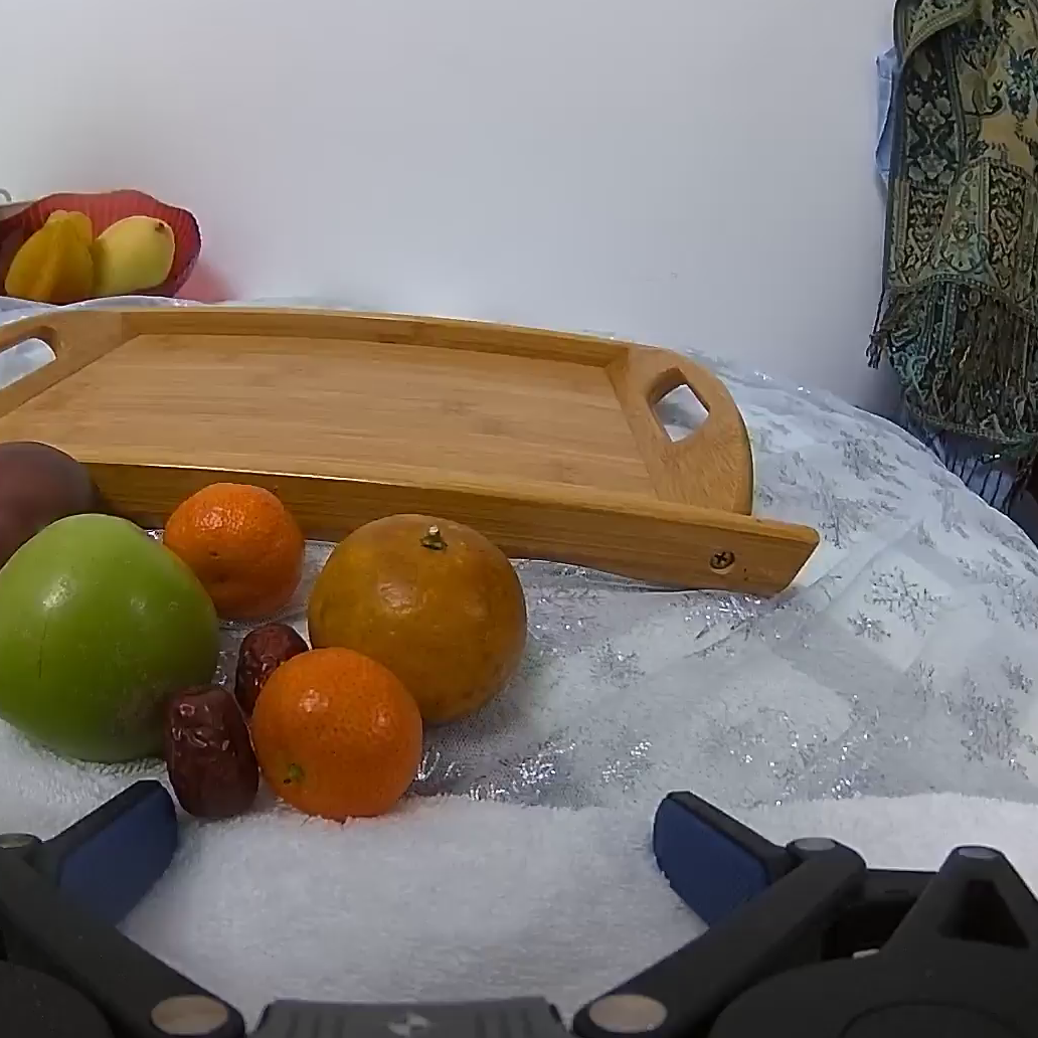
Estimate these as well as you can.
Would placing the green fruit near (94, 625) require less free space than placing the dark purple fruit near (210, 760)?
No.
To line the green fruit near (94, 625) up horizontally with the large orange near (417, 592) in the image, which way should it not slide, left or right?
Left.
At the same distance, could all of the dark purple fruit near (210, 760) be captured in a frame sized to just contain the green fruit near (94, 625)?
Yes.
If a wiper moved rightward across the whole photo, which would it pass later, the green fruit near (94, 625) or the large orange near (417, 592)?
The large orange.
